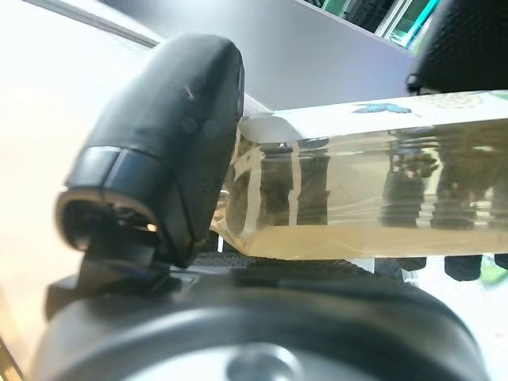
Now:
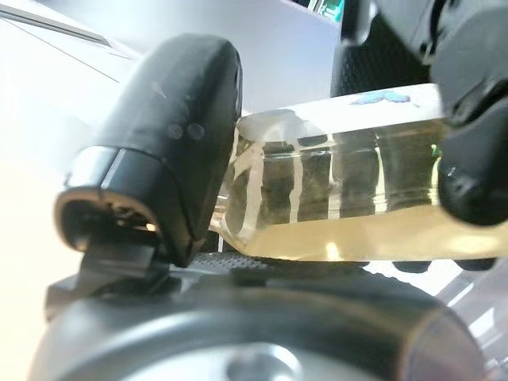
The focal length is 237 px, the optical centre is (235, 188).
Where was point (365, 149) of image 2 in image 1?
moved
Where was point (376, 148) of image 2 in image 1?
moved
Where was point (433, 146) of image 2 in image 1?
moved
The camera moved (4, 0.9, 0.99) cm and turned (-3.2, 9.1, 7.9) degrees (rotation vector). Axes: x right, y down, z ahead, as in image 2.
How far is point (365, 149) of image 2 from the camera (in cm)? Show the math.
Match in image 1: it moved, so can't triangulate
Estimated depth ≈ 8.0 cm
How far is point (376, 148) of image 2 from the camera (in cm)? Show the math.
Match in image 1: it moved, so can't triangulate
Estimated depth ≈ 7.9 cm
